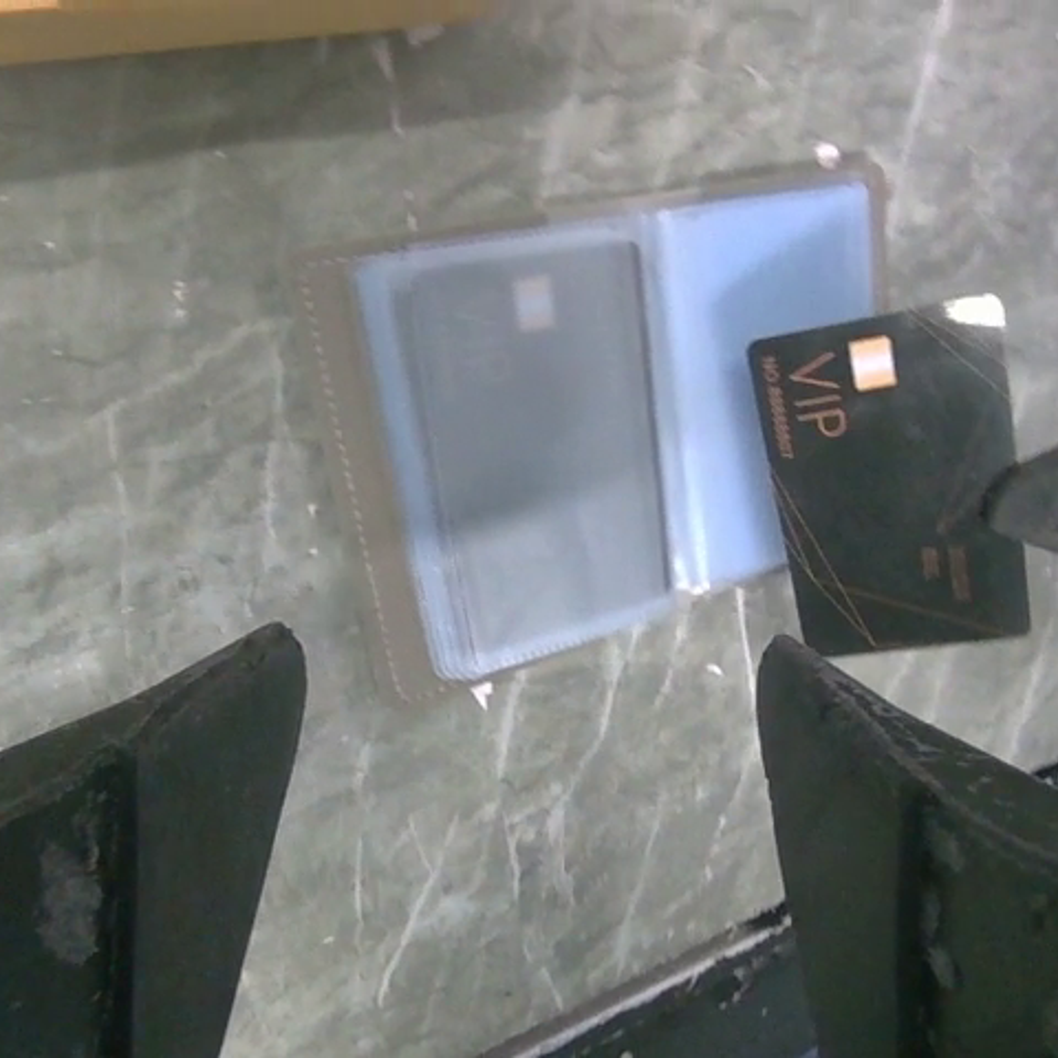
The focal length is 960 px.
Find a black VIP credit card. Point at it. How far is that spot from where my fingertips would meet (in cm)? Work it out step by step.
Where the fingertips would meet: pixel (527, 647), depth ≈ 14.9 cm
Black VIP credit card: pixel (891, 486), depth ≈ 21.7 cm
Forward = object depth - fingertip depth = 21.7 - 14.9 = 6.8 cm
Right of the fingertips ≈ 8.0 cm
Down from the fingertips ≈ -2.9 cm
Total distance = √(forward² + right² + down²) = √(6.8² + 8.0² + (-2.9)²) = 10.9 cm
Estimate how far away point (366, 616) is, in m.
0.216
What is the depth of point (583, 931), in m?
0.268
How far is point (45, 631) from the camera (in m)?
0.185
